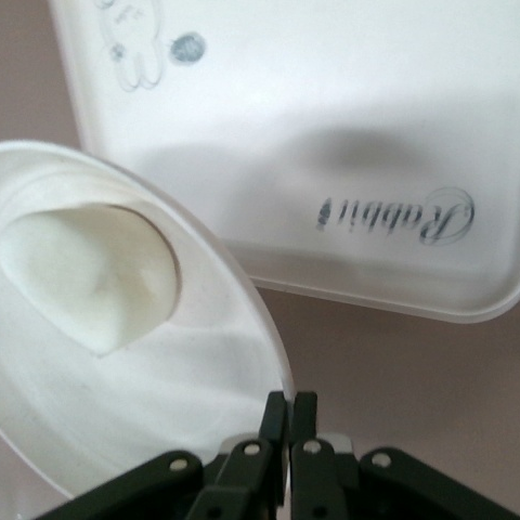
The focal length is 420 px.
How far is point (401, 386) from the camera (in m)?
0.262
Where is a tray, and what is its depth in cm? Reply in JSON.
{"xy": [382, 118], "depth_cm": 21.1}
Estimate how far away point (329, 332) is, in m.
0.276
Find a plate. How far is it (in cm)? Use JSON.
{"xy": [204, 418], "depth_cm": 21.0}
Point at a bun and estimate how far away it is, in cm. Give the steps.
Position in the image: (90, 276)
Opposite edges: (42, 211), (152, 328)
Span in the image = √((152 - 42)² + (328 - 211)²) = 161 px
True span ≈ 6.1 cm
Distance = focal length · true span / span in the image = 420 · 6.1 / 161 = 15.9 cm
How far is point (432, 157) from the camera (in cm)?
20.5
